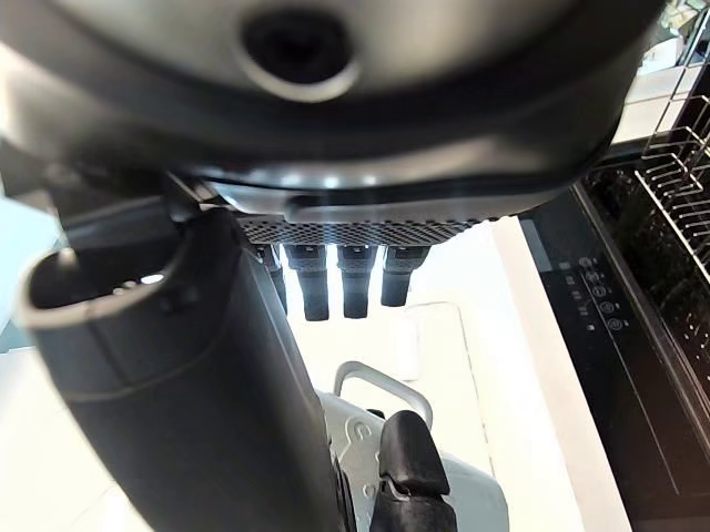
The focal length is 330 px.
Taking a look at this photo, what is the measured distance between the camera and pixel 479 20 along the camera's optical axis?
0.133 ft

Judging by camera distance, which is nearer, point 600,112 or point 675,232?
point 600,112

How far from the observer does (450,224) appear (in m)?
0.077

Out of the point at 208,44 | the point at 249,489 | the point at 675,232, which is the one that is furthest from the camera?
the point at 675,232

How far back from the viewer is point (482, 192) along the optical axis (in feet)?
0.203

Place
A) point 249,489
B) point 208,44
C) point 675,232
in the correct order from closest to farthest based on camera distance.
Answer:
point 208,44 → point 249,489 → point 675,232

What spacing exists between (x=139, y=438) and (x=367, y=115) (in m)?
0.059

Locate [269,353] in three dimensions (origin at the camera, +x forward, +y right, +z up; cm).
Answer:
(6.2, -1.6, -1.4)

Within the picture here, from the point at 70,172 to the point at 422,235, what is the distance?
0.238 feet

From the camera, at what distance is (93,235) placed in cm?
4.9

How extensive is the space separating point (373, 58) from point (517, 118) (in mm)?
23

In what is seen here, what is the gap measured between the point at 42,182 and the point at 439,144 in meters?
0.059

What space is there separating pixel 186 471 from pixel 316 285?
4.32 inches

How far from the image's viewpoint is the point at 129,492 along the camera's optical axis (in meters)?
0.056

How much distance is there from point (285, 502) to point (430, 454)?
6.5cm

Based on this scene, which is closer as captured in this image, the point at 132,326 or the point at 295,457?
the point at 132,326

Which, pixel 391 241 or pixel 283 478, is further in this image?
pixel 391 241

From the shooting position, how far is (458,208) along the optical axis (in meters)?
0.067

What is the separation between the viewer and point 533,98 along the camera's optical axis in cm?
4.8

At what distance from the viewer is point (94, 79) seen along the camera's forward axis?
0.041m

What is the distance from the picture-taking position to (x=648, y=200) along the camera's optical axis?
0.482 meters

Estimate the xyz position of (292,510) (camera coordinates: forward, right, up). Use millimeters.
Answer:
(70, -13, -49)

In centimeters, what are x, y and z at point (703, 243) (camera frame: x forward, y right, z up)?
(41.6, 44.2, 4.3)
